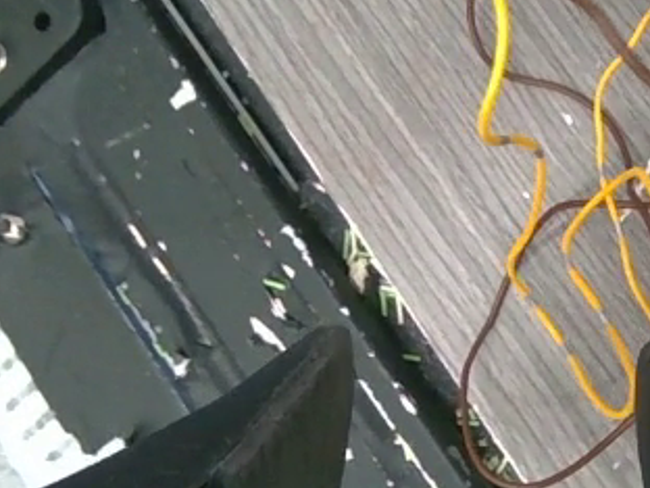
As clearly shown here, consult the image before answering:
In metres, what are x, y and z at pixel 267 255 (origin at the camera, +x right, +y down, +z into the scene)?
(-0.015, 0.003, 0.274)

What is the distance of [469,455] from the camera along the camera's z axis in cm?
25.3

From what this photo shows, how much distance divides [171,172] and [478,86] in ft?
0.325

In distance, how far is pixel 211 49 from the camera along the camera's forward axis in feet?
0.921

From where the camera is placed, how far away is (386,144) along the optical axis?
0.841 feet

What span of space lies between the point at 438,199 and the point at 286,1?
0.241 feet

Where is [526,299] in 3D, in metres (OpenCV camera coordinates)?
(0.055, 0.015, 0.241)

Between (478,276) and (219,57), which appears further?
(219,57)

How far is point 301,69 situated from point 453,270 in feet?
0.240

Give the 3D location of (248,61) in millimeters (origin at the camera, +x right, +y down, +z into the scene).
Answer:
(-21, -54, 274)

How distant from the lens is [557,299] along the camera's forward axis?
0.237 metres

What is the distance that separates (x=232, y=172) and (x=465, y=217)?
0.073 m

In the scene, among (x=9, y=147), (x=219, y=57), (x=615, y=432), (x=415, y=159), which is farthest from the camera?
(x=9, y=147)

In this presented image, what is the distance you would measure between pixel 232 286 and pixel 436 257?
2.55 inches

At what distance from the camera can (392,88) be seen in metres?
0.255

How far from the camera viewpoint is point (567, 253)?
0.771 feet

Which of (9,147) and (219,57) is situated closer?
(219,57)

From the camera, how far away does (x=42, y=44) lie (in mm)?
294

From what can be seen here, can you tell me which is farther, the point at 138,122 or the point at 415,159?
the point at 138,122

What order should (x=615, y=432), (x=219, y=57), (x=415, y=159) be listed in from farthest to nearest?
(x=219, y=57), (x=415, y=159), (x=615, y=432)

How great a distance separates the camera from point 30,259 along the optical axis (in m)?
0.307

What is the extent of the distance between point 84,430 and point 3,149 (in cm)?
9.2

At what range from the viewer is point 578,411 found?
0.776ft
